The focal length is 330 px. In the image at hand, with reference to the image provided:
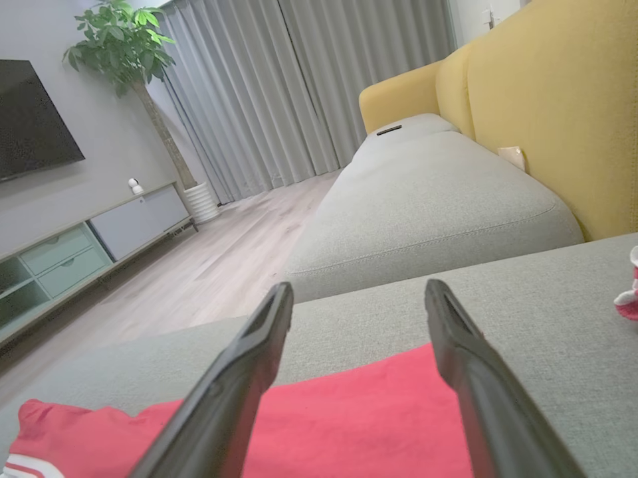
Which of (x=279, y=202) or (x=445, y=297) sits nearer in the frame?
(x=445, y=297)

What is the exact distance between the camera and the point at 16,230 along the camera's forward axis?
2.200 meters

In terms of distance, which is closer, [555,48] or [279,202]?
[555,48]

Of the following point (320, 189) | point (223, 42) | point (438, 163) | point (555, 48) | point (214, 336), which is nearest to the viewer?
point (214, 336)

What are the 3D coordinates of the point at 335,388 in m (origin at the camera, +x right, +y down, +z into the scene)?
(0.013, 0.115, 0.242)

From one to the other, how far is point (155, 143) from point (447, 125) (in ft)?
9.753

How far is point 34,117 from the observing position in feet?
7.914

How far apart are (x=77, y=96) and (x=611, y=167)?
3535mm

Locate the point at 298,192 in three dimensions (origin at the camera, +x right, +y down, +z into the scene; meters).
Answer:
(-0.198, -0.454, 3.301)

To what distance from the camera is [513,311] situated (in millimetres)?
258

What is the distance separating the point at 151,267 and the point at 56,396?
2300 millimetres

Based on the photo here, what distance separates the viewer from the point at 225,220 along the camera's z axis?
326.4 cm

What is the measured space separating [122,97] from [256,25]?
1454mm

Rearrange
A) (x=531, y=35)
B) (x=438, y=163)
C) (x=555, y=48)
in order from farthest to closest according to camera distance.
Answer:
(x=438, y=163)
(x=531, y=35)
(x=555, y=48)

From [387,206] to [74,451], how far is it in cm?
60.0

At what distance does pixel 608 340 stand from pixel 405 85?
2687 mm

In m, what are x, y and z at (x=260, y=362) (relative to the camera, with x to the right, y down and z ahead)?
(-0.014, 0.030, 0.079)

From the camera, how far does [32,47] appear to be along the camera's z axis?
2.616 m

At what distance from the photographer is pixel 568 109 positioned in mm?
510

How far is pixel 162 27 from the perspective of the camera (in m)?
3.686

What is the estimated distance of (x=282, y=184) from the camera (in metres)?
4.041

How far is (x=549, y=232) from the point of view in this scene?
49.4cm

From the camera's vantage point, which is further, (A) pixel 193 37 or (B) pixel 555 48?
(A) pixel 193 37
